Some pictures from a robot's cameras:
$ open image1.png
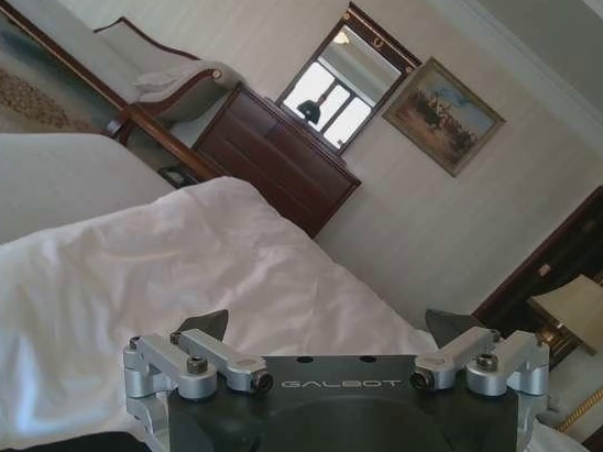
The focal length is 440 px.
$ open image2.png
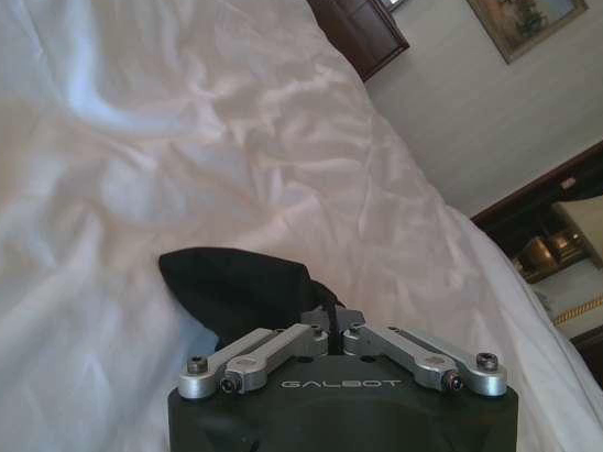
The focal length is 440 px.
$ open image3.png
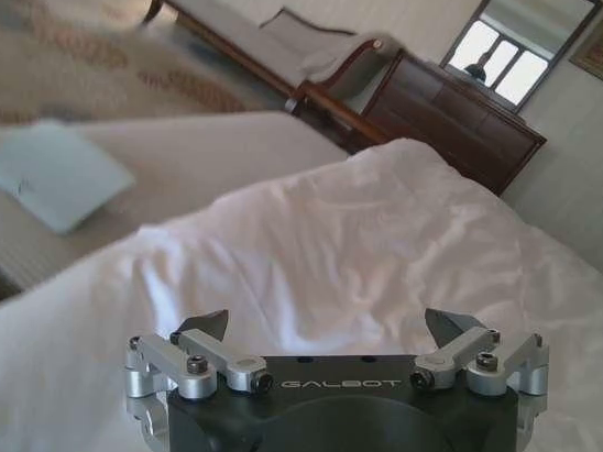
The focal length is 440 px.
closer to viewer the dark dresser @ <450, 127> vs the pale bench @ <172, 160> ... pale bench
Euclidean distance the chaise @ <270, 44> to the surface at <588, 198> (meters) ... 2.70
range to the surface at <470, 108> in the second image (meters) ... 3.45
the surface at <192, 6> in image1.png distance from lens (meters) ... 3.51
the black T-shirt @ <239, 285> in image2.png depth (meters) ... 0.27
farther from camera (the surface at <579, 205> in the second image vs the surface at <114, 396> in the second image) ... surface at <579, 205> in the second image
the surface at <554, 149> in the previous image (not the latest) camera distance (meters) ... 3.50
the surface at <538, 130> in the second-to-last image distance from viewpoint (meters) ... 3.45
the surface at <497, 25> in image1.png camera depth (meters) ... 3.32
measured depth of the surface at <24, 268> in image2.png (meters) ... 0.19
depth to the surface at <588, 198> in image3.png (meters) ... 3.22
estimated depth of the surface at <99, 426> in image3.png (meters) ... 0.29
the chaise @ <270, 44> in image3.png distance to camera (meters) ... 3.39
